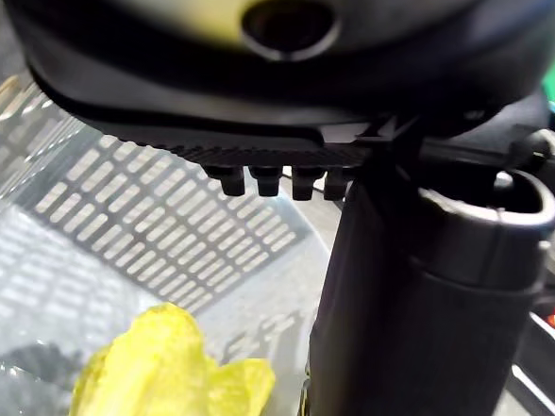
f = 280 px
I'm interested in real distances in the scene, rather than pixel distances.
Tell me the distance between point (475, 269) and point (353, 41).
40 mm

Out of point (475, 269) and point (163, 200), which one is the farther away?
point (163, 200)

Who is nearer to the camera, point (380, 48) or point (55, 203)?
point (380, 48)

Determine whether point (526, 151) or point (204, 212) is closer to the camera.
point (526, 151)

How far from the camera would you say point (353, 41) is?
41 mm

